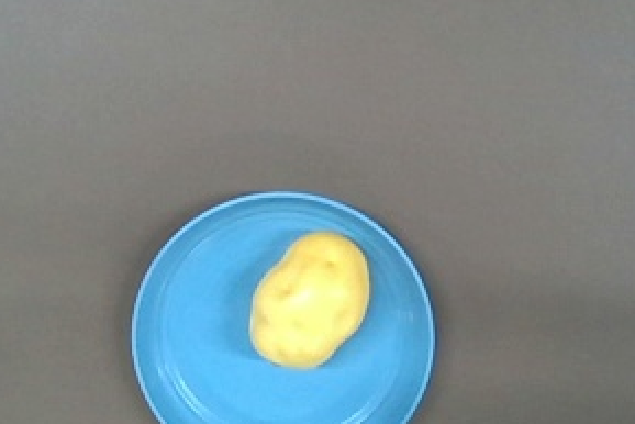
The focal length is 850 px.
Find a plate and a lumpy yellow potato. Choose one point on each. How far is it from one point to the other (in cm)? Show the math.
Plate: at (264, 422), depth ≈ 58.1 cm
Lumpy yellow potato: at (313, 297), depth ≈ 52.4 cm
Gap in the image plane ≈ 9.5 cm
Depth gap = 58.1 − 52.4 = 5.7 cm
Straight-line distance = √(gap in the image plane² + depth gap²) = √(9.5² + 5.7²) = 11.1 cm
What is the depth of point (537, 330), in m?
0.574
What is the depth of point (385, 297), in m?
0.564
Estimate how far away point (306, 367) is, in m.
0.575
